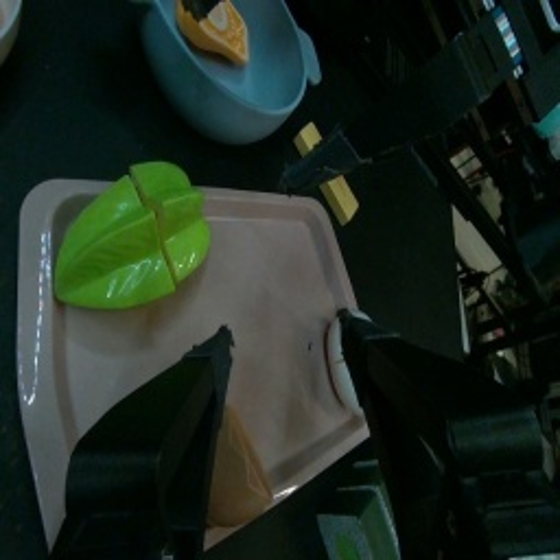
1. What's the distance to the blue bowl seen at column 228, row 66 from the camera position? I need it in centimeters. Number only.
30.5
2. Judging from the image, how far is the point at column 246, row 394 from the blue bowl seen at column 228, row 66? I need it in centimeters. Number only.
21.6
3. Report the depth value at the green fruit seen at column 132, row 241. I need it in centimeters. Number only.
16.9
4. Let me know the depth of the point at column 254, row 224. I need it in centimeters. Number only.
27.6
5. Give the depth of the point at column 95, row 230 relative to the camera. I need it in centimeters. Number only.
16.7
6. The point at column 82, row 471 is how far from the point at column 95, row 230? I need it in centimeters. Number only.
12.0
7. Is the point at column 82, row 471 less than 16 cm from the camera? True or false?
true
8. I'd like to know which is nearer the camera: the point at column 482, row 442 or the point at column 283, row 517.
point at column 482, row 442
